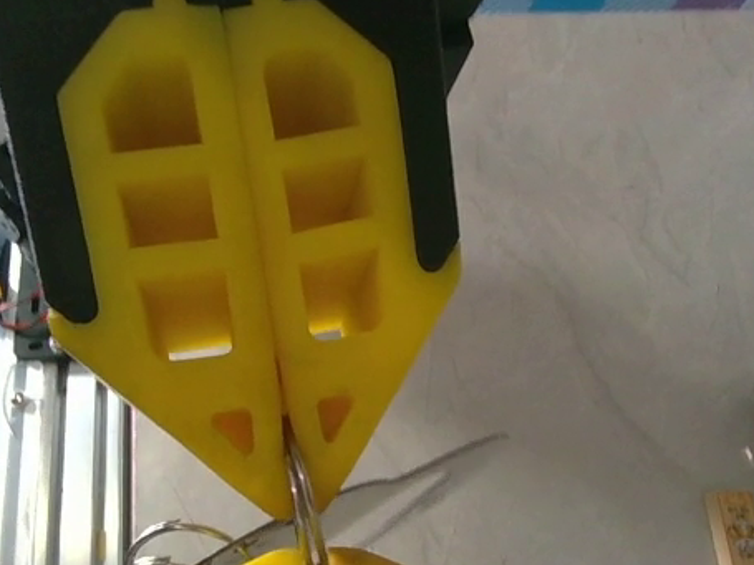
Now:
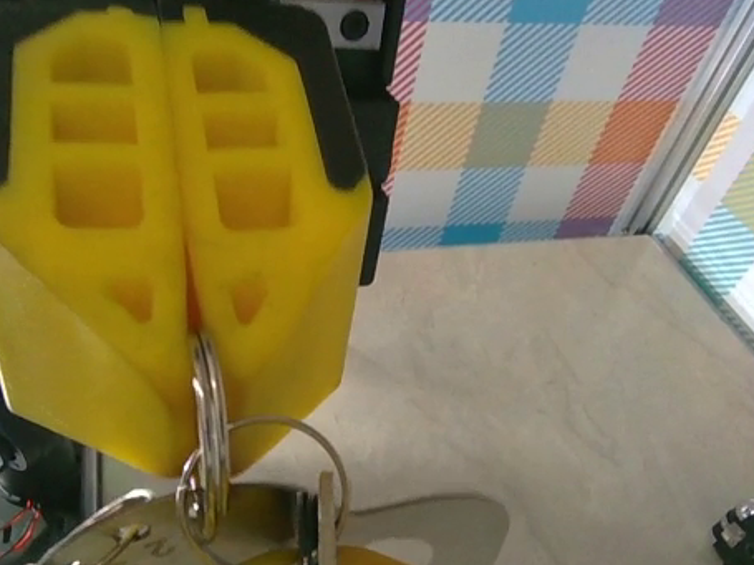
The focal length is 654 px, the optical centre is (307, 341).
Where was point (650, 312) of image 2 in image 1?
out of view
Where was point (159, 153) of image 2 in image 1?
moved
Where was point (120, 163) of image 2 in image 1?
moved
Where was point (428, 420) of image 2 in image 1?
[483, 218]
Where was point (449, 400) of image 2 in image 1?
[511, 198]
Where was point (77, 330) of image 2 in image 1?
moved
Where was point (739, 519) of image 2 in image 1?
out of view
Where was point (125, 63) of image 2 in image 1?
moved
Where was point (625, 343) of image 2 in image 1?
[729, 147]
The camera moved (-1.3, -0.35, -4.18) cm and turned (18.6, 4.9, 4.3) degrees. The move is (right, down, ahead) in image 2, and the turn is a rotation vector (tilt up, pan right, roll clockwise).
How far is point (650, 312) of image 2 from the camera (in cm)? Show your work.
In image 1: out of view, so can't triangulate
Estimated depth ≈ 76.4 cm
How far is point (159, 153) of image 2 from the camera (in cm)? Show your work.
In image 1: it moved, so can't triangulate
Estimated depth ≈ 8.0 cm
